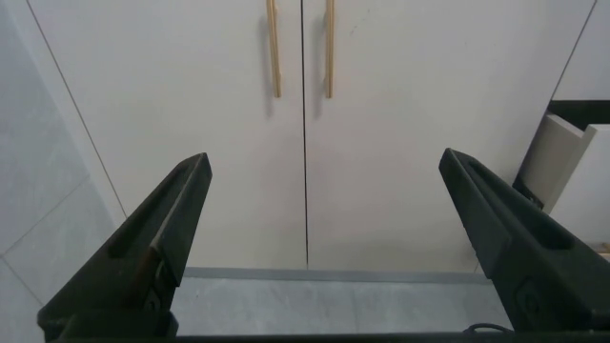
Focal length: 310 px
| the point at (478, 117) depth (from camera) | 494 millimeters |
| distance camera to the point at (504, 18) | 410 millimeters |
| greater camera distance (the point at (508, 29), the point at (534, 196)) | the point at (534, 196) |
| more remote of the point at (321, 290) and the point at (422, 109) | the point at (321, 290) |
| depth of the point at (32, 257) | 482 millimeters |
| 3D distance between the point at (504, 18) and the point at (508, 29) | 16 millimeters |
